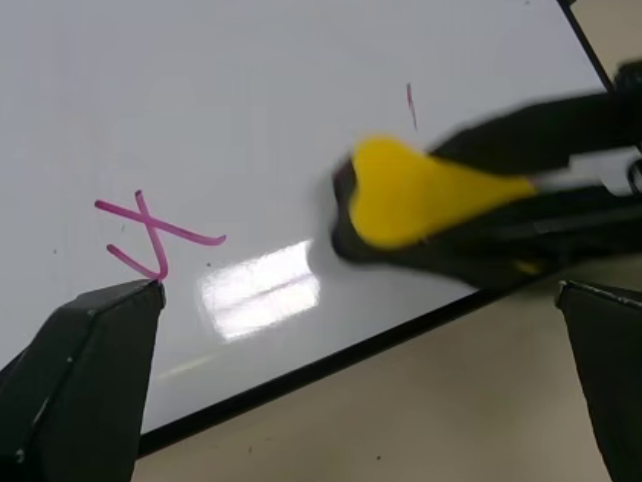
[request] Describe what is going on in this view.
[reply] A glossy whiteboard with a black edge lies on a beige surface, with pink pen marks on it and a bright reflection of light. A blurry yellow and black object, with dark arm-like parts beside it, reaches over the board from the right. Dark gripper fingers show at the lower left and right edges.
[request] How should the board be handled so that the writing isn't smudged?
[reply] Hold it by its edges
[request] How far into the scene is point (x=159, y=95), counting from the camera in m?
[reply] 0.192 m
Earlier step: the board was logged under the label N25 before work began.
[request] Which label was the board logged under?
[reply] N25
[request] The point at (x=421, y=196): less than 0.11 m from camera? (yes/no)
[reply] no
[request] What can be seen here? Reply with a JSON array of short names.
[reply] ["whiteboard", "pink pen marks", "yellow and black object", "dark gripper fingers", "beige surface"]
